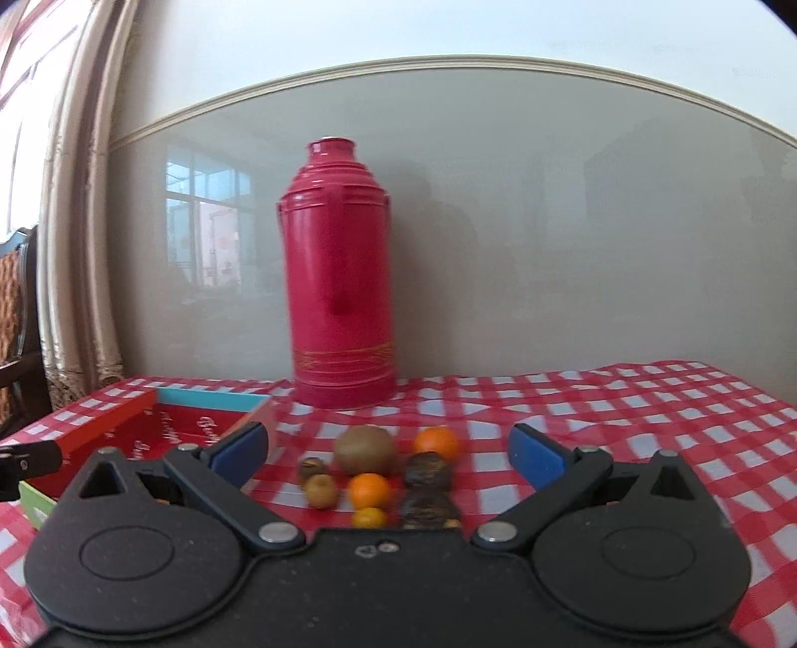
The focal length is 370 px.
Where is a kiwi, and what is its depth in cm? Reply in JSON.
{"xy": [363, 448], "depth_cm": 30.4}
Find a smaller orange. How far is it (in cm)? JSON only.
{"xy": [369, 489], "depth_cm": 25.2}
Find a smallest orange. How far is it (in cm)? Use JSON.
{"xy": [366, 518], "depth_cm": 23.1}
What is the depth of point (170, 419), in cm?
38.7
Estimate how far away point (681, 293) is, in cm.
52.1
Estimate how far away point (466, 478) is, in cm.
29.8
